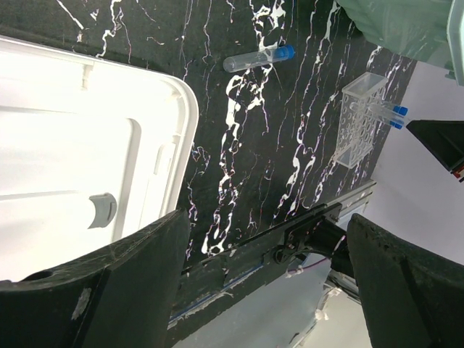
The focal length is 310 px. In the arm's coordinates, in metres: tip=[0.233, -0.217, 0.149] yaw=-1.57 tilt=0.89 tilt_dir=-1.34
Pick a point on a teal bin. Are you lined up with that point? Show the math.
Teal bin: at (439, 32)
Where the gripper would land, going straight down: (123, 125)
Error right in the picture ≈ 0.219 m
Error up in the picture ≈ 0.038 m
Picture right, in the arm's axes = (cos(yaw), sin(yaw)) = (cos(-1.57), sin(-1.57)) = (0.001, -1.000)
Picture up, in the arm's axes = (-sin(yaw), cos(yaw)) = (1.000, 0.001)
Move = error right * picture right + error up * picture up = 0.219 * (0.001, -1.000) + 0.038 * (1.000, 0.001) = (0.038, -0.219) m
New position = tip + move = (0.233, -0.217) + (0.038, -0.219) = (0.271, -0.436) m
Length of the move = sqrt(0.038^2 + (-0.219)^2) = 0.222 m
Lined up (within 0.02 m)? 0.222 >= 0.02, so no
